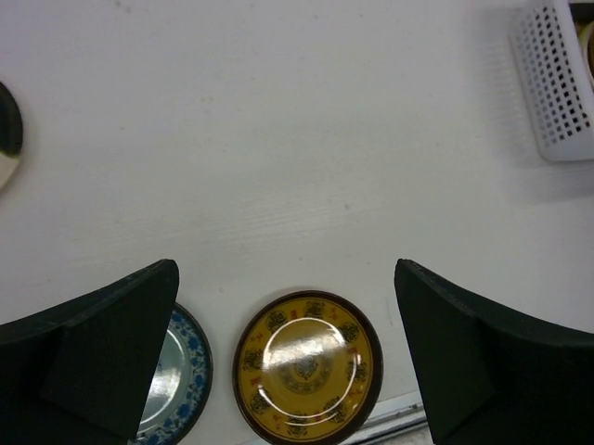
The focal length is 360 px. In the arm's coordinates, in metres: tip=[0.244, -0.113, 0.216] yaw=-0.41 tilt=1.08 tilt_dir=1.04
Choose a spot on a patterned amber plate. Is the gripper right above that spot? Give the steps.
Patterned amber plate: pixel (308, 363)
Going straight down, the gripper lands at: (245, 284)
Gap right in the picture: about 0.063 m
Gap up in the picture: about -0.078 m
Picture right, in the arm's axes = (cos(yaw), sin(yaw)) = (cos(-0.41), sin(-0.41)) = (0.917, -0.399)
Picture up, in the arm's axes = (-sin(yaw), cos(yaw)) = (0.399, 0.917)
Move = gap right * picture right + gap up * picture up = 0.063 * (0.917, -0.399) + (-0.078) * (0.399, 0.917) = (0.027, -0.097) m
New position = tip + move = (0.244, -0.113) + (0.027, -0.097) = (0.271, -0.210) m
Distance to move = sqrt(0.027^2 + (-0.097)^2) = 0.101 m
Lined up (within 0.02 m)? 0.101 >= 0.02, so no
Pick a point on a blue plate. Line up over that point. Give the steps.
Blue plate: pixel (182, 379)
Going straight down, the gripper lands at: (245, 284)
Gap right in the picture: about -0.057 m
Gap up in the picture: about -0.088 m
Picture right, in the arm's axes = (cos(yaw), sin(yaw)) = (cos(-0.41), sin(-0.41)) = (0.917, -0.399)
Picture up, in the arm's axes = (-sin(yaw), cos(yaw)) = (0.399, 0.917)
Move = gap right * picture right + gap up * picture up = -0.057 * (0.917, -0.399) + (-0.088) * (0.399, 0.917) = (-0.087, -0.058) m
New position = tip + move = (0.244, -0.113) + (-0.087, -0.058) = (0.157, -0.171) m
Distance to move = sqrt((-0.087)^2 + (-0.058)^2) = 0.105 m
Lined up before the move (within 0.02 m)? 0.105 >= 0.02, so no
